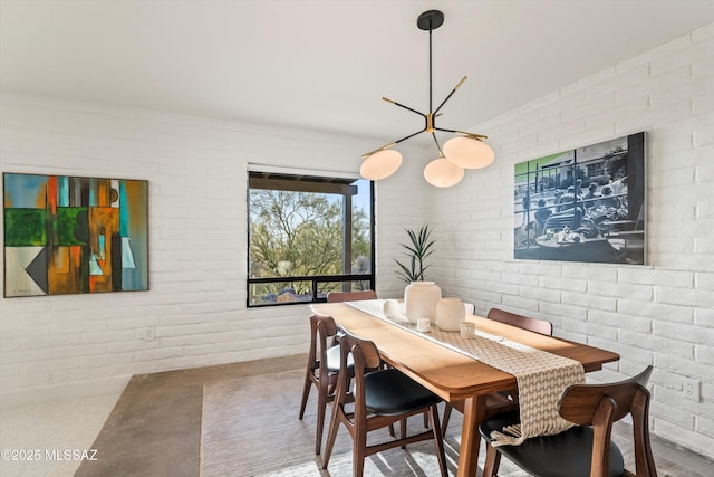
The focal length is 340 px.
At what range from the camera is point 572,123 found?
262cm

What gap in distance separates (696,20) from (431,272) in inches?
117

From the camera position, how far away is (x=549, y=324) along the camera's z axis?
1876 mm

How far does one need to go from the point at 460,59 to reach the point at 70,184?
3.24 metres

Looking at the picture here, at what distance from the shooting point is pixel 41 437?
2285 mm

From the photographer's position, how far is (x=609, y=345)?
2391 millimetres

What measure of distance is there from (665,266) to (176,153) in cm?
390

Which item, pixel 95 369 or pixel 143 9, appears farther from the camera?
pixel 95 369

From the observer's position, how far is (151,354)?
315 centimetres

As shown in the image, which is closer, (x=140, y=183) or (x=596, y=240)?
(x=596, y=240)

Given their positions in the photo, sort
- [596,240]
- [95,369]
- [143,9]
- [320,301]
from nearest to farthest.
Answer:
[143,9]
[596,240]
[95,369]
[320,301]

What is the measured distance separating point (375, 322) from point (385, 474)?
786 mm

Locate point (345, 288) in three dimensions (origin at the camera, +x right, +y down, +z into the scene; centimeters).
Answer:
(-14, 58, 398)

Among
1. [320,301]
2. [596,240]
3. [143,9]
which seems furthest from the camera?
[320,301]

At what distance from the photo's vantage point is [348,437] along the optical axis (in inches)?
85.7

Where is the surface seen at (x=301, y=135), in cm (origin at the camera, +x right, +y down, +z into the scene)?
(-60, -111, 372)

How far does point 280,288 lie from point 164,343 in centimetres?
117

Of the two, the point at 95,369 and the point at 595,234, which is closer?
the point at 595,234

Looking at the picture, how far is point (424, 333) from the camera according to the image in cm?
181

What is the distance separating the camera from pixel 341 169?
154 inches

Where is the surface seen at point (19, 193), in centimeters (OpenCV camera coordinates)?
(-272, -36, 278)

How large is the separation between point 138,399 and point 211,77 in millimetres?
2534

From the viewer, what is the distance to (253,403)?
2.62 metres
